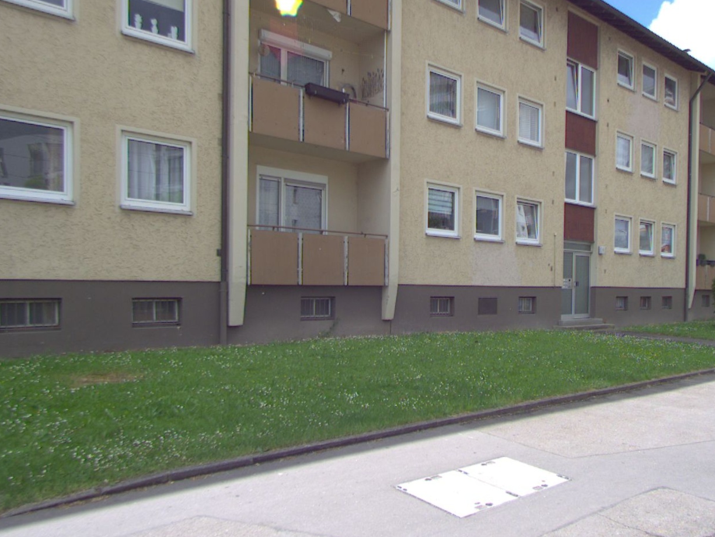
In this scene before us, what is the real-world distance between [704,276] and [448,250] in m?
14.9

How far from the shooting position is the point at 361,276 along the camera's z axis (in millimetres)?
12496

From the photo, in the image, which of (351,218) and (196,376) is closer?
(196,376)

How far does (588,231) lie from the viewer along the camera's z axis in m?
18.4

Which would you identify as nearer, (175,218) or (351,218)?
(175,218)

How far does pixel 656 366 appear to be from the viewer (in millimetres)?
9183

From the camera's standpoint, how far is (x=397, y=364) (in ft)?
26.3

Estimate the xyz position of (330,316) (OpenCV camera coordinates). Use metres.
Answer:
(-0.57, 1.00, 12.35)

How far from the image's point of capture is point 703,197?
23.0m

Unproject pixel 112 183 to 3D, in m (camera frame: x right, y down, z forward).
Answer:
(-3.97, -1.32, 9.68)

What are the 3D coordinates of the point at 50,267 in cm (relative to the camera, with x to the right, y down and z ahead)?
(-470, 0, 911)

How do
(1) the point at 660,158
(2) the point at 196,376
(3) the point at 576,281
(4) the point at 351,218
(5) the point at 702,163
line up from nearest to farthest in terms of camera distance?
(2) the point at 196,376 < (4) the point at 351,218 < (3) the point at 576,281 < (1) the point at 660,158 < (5) the point at 702,163

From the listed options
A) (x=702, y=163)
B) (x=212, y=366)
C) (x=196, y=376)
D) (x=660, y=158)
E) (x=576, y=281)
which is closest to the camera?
(x=196, y=376)

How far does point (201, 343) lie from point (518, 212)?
9633mm

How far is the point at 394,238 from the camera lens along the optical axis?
13.0 metres

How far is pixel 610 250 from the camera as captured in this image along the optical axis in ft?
62.4

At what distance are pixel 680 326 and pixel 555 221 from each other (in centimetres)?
524

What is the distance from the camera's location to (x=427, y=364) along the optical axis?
8384 mm

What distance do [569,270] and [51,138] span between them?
14436 mm

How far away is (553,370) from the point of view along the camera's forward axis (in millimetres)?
8454

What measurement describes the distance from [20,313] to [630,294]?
18.4 meters

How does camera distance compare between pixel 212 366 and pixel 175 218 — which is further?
pixel 175 218

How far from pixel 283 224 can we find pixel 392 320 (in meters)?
3.54
